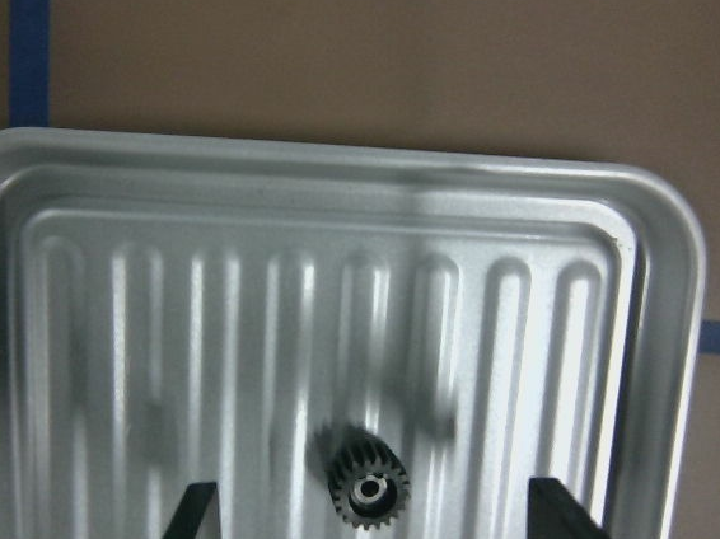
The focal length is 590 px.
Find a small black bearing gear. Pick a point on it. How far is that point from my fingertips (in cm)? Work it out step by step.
Where the fingertips would meet: pixel (370, 501), depth ≈ 16.0 cm
Small black bearing gear: pixel (368, 482), depth ≈ 16.0 cm
Ahead = object depth - fingertip depth = 16.0 - 16.0 = 0.0 cm
Right of the fingertips ≈ -0.1 cm
Down from the fingertips ≈ -0.5 cm
Straight-line distance = √(ahead² + right² + down²) = √(0.0² + (-0.1)² + (-0.5)²) = 0.5 cm
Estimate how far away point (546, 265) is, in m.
0.163
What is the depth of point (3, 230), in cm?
15.0
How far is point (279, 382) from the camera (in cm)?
16.2
